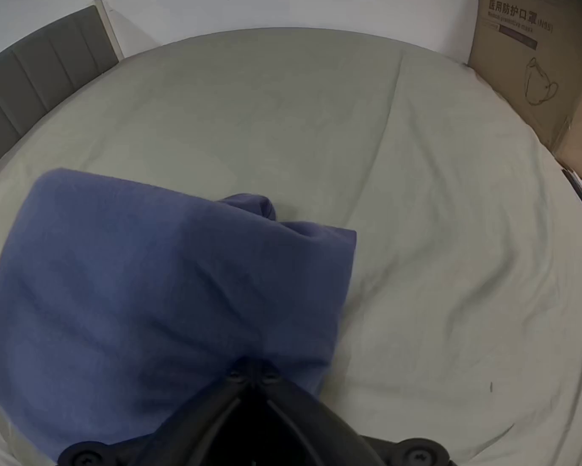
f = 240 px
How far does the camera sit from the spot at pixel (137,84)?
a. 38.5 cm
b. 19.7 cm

a. 38.5 cm

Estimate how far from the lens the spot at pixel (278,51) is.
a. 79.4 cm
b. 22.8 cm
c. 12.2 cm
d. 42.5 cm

d. 42.5 cm

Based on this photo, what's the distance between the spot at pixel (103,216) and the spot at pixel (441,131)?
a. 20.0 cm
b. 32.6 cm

b. 32.6 cm

